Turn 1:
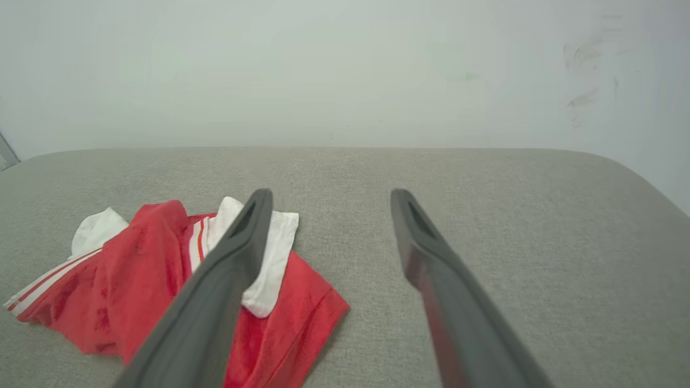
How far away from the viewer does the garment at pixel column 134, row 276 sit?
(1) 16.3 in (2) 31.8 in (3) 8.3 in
(3) 8.3 in
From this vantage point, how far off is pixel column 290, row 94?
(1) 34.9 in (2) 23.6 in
(2) 23.6 in
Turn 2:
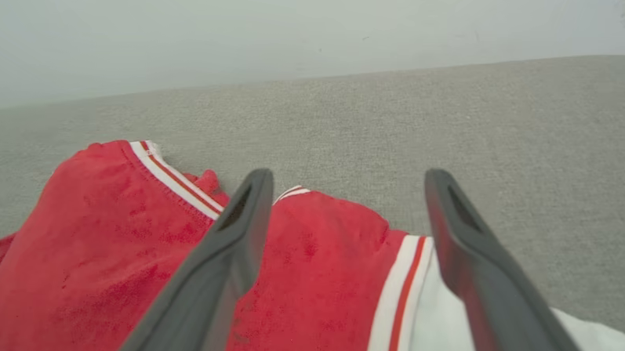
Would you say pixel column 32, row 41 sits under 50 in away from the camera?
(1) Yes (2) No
(1) Yes
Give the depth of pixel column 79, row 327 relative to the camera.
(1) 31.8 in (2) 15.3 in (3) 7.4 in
(3) 7.4 in
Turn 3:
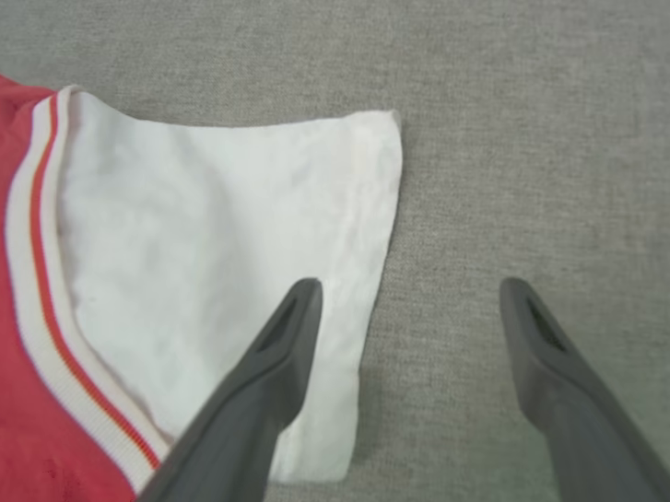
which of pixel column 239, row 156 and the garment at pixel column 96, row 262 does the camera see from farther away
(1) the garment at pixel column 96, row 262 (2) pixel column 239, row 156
(2) pixel column 239, row 156
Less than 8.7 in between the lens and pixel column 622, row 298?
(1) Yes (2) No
(1) Yes
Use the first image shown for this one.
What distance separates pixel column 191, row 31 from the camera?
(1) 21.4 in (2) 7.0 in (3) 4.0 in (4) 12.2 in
(1) 21.4 in
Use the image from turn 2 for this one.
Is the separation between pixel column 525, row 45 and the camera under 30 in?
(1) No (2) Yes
(2) Yes
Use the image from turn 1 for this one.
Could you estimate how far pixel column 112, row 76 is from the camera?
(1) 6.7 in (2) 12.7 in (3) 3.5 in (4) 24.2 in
(4) 24.2 in
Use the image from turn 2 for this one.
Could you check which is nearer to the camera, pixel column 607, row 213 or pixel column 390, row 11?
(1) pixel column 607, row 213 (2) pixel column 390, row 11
(1) pixel column 607, row 213
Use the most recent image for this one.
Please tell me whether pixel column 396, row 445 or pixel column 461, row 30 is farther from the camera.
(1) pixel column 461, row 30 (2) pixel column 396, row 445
(1) pixel column 461, row 30
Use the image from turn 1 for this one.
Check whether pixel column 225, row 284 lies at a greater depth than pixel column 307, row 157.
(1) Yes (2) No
(2) No
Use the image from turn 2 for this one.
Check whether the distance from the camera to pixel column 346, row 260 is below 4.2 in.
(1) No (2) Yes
(1) No
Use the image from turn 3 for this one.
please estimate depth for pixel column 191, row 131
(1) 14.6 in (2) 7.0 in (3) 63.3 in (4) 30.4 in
(2) 7.0 in
